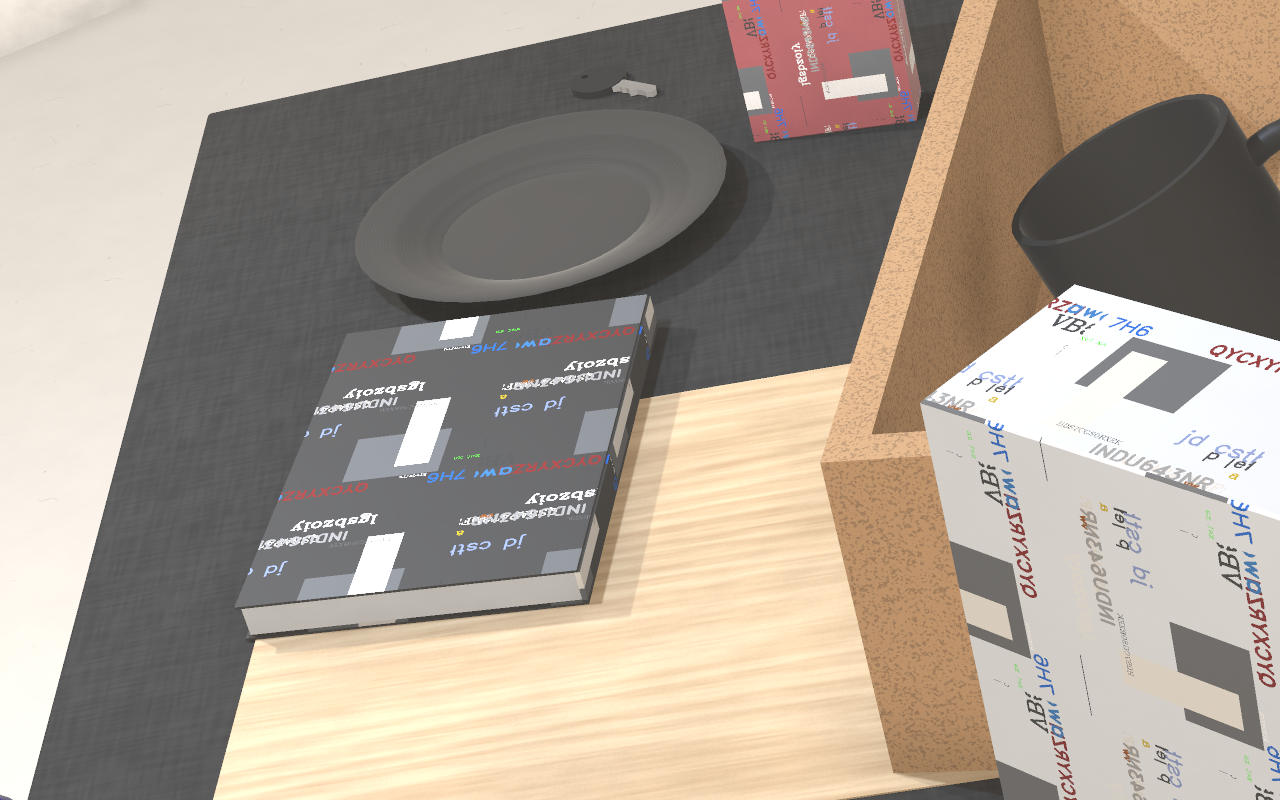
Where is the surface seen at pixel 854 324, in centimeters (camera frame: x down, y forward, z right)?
(-3.0, 118.8, 8.6)

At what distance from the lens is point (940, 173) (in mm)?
1021

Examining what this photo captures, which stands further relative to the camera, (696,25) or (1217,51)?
(696,25)

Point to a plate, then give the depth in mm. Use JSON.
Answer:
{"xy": [540, 205], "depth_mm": 1331}

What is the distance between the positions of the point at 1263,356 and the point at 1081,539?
0.059m

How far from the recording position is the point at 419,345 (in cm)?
122.2

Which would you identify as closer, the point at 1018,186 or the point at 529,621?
the point at 529,621

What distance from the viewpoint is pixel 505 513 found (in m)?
1.098

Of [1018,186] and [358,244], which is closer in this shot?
[1018,186]

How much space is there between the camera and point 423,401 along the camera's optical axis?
3.879 ft

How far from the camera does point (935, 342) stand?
0.984 metres

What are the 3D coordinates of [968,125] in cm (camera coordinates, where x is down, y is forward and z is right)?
(-9.8, 106.0, 11.7)

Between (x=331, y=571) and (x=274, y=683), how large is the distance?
0.050 m

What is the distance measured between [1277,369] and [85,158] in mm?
2668

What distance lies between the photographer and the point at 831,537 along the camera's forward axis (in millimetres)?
1064

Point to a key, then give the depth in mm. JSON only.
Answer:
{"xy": [607, 84], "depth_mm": 1424}

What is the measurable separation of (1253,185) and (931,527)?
0.201 metres

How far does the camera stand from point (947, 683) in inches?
36.22

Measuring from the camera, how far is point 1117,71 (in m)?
1.220
